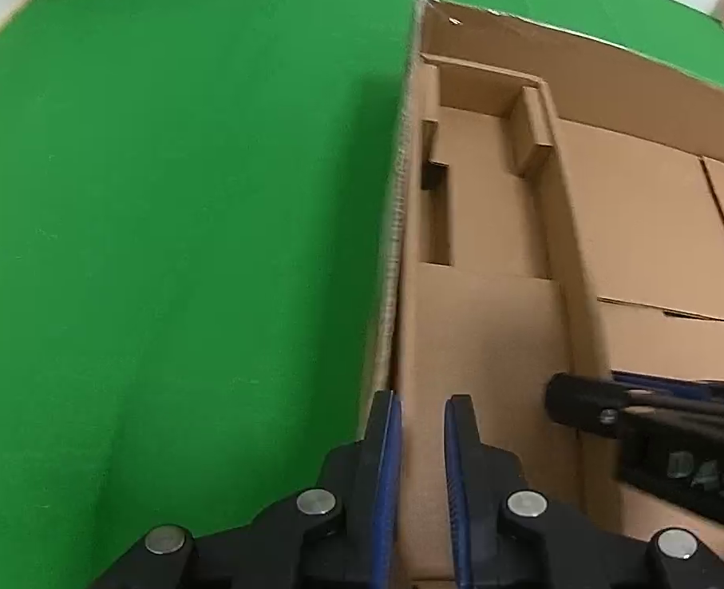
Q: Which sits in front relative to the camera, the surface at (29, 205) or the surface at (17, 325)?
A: The surface at (17, 325).
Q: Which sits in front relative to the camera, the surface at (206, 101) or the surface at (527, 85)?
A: The surface at (527, 85).
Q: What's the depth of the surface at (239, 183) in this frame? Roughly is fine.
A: 26 centimetres.
